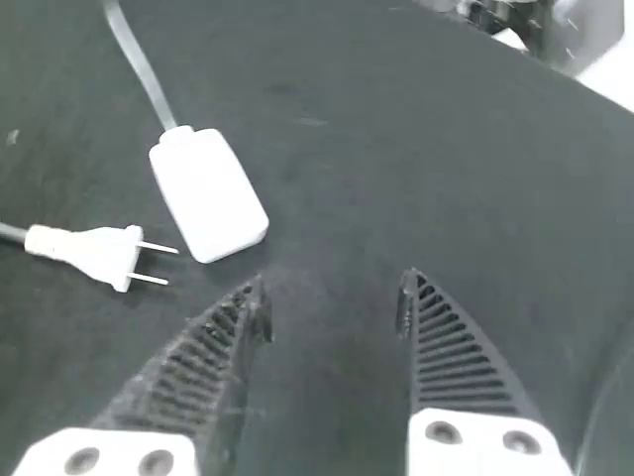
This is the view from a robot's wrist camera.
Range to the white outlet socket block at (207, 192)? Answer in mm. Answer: 175
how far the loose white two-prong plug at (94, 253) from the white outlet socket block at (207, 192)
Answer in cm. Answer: 4.7
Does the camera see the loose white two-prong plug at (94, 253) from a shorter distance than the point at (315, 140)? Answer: Yes
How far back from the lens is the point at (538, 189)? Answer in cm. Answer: 24.1
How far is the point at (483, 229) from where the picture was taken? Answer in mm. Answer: 225
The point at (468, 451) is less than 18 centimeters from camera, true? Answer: Yes
